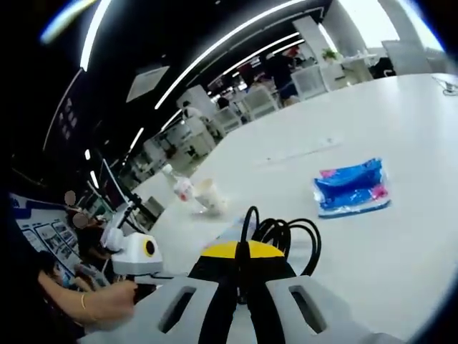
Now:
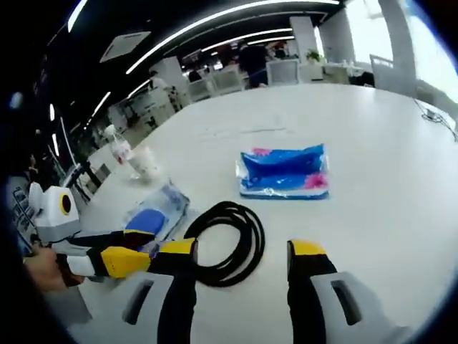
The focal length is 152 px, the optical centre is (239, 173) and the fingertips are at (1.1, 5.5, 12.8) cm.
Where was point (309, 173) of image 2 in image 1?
[372, 186]
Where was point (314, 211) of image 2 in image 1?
[383, 220]
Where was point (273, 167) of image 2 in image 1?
[343, 187]
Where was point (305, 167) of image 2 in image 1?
[368, 181]
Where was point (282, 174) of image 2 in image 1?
[351, 191]
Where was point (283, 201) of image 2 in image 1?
[357, 215]
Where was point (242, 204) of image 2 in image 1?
[322, 225]
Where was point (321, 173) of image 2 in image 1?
[382, 184]
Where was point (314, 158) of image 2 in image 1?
[375, 172]
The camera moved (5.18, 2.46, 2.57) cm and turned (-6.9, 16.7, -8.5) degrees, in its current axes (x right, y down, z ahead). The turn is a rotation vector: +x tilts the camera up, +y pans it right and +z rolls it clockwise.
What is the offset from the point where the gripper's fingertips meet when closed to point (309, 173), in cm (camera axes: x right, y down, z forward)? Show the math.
In image 1: (372, 186)
Lens distortion: too large to triangulate
Depth by eye ≈ 20.8 cm
Right of the camera ≈ 10.5 cm
Down from the camera ≈ 0.0 cm
From the fingertips = (right, down, depth) - fingertips = (10.5, 0.0, 20.8) - (1.1, 5.5, 12.8) = (9.4, -5.5, 8.0) cm
Is that point where the fingertips would close? no
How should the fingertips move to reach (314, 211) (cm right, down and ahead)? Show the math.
In image 1: (383, 220)
Lens distortion: too large to triangulate
Depth by eye ≈ 17.2 cm
Right of the camera ≈ 9.6 cm
Down from the camera ≈ 4.8 cm
From the fingertips = (right, down, depth) - fingertips = (9.6, 4.8, 17.2) - (1.1, 5.5, 12.8) = (8.5, -0.7, 4.4) cm
Is that point where the fingertips would close? no
